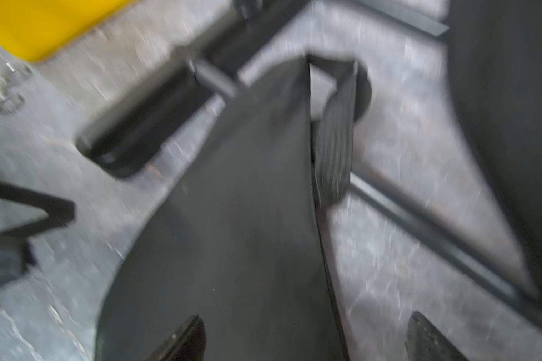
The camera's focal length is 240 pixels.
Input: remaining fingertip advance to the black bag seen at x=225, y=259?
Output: 6.8 cm
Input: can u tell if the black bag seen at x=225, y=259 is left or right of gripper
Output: left
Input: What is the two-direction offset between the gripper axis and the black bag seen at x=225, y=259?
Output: left 5.3 cm / down 2.5 cm
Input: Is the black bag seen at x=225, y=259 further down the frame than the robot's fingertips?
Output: no
